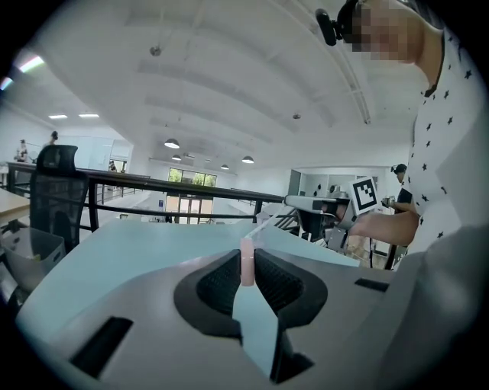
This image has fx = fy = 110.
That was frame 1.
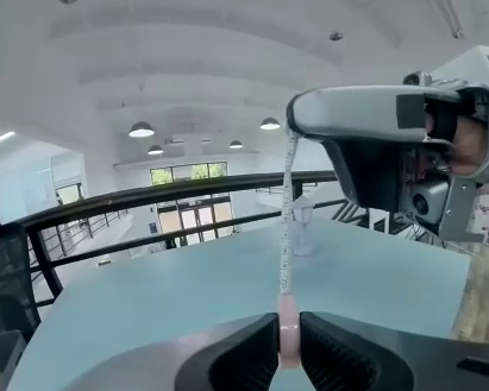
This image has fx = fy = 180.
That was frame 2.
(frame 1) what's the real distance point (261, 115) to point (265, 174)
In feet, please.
9 feet
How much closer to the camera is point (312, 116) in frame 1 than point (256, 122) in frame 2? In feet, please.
11 feet
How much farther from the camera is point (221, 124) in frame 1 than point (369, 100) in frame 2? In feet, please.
13 feet
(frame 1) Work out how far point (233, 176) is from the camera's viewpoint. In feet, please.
22 feet
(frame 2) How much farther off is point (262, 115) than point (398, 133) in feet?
19 feet
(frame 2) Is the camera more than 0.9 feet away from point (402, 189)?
no
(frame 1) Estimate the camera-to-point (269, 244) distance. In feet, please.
2 feet
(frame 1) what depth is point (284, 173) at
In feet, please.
16 feet
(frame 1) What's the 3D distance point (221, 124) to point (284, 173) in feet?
11 feet
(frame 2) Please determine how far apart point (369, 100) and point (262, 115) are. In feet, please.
21 feet
